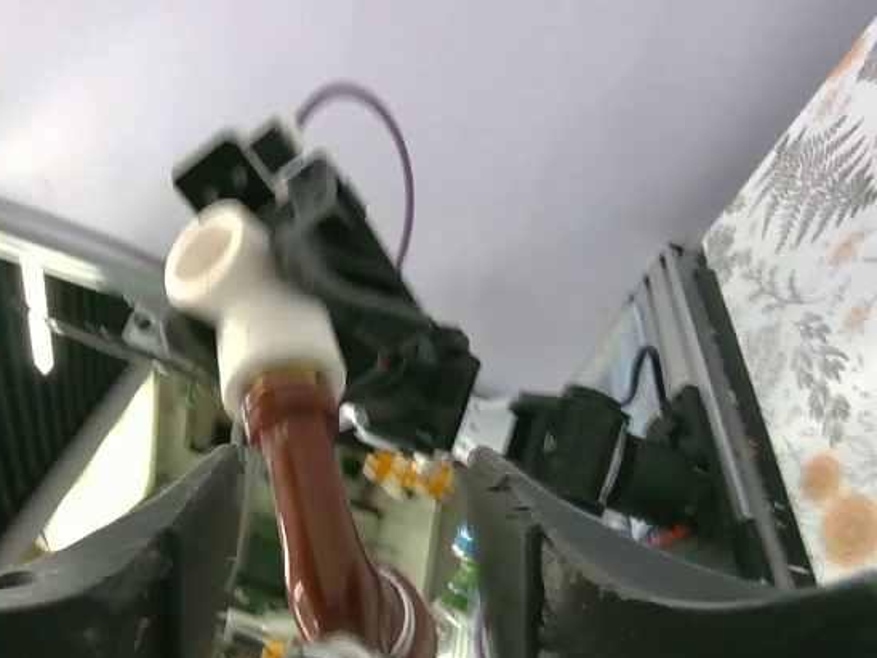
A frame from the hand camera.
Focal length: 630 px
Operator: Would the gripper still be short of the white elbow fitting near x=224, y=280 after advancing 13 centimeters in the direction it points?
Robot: no
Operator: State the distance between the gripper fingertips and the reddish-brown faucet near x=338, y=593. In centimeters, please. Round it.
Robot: 3 centimeters
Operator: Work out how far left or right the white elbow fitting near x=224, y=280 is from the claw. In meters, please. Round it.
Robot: left: 0.04 meters
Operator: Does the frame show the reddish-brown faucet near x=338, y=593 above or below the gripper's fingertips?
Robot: below
